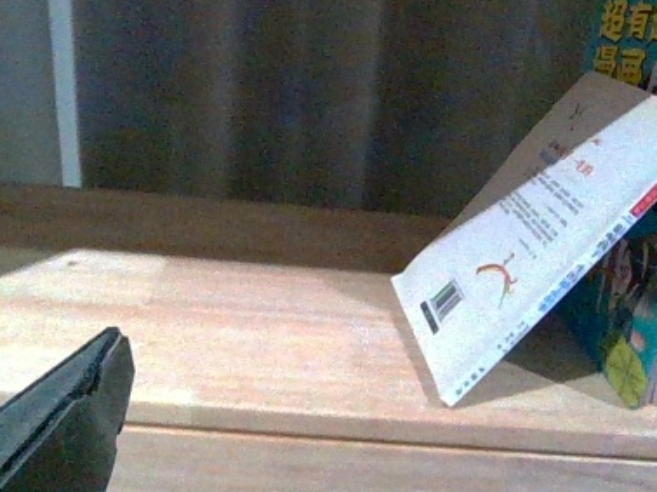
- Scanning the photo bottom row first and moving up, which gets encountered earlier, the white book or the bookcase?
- The bookcase.
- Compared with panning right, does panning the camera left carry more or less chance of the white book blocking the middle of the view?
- Less.
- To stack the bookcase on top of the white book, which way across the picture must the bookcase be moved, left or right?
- Right.
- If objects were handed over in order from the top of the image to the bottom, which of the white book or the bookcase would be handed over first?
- The white book.
